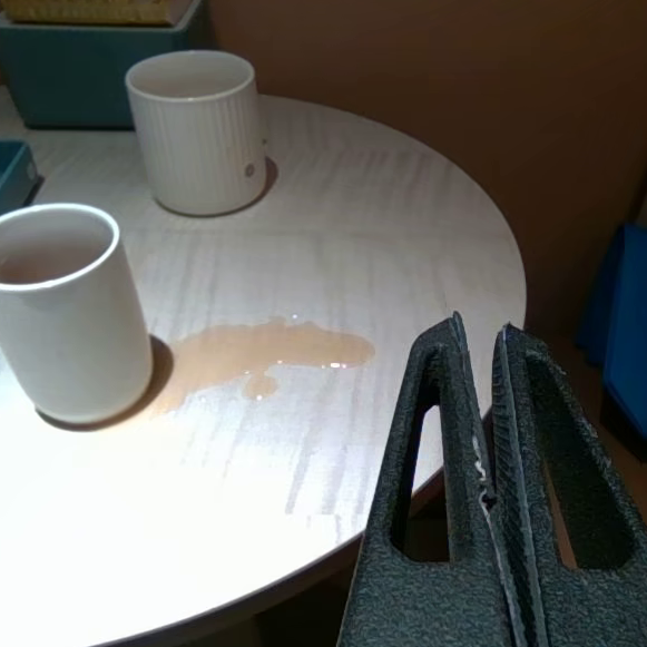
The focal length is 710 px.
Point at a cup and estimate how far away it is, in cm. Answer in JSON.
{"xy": [203, 126], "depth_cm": 50.3}
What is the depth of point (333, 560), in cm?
34.0
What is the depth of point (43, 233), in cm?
37.0
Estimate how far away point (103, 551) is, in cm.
33.4
